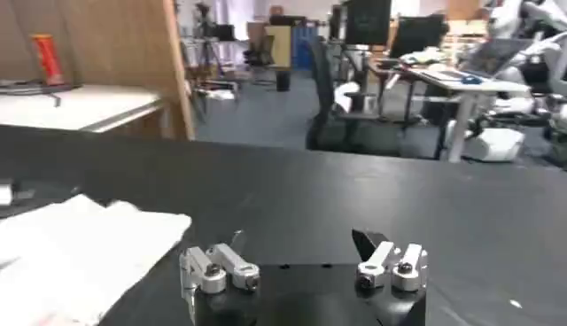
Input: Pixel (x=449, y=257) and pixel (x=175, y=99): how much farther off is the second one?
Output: 0.95 m
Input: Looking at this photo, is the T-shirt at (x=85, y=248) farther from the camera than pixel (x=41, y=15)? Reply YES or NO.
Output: NO
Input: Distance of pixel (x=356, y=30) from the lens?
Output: 2.19 m
